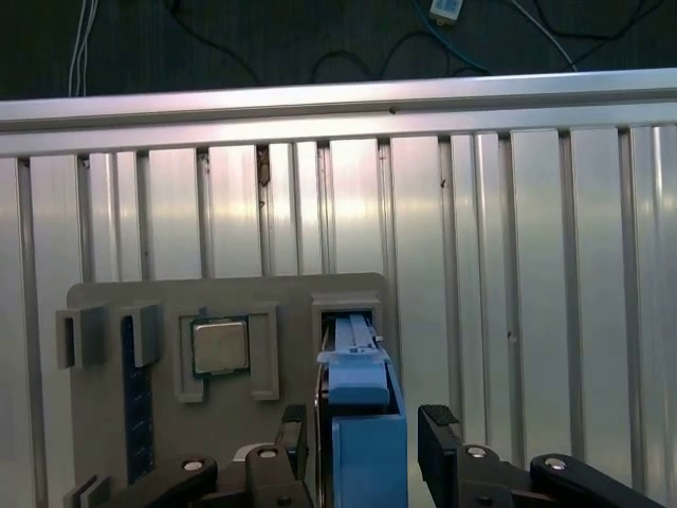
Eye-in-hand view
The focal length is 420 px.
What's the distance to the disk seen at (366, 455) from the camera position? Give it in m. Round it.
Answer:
0.12 m
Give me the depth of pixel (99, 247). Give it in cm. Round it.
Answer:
28 cm
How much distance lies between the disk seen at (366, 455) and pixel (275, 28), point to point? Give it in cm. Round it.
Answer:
122 cm
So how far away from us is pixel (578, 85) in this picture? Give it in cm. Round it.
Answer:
27 cm
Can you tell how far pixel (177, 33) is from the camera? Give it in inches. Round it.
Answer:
44 in
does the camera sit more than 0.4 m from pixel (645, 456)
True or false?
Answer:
false
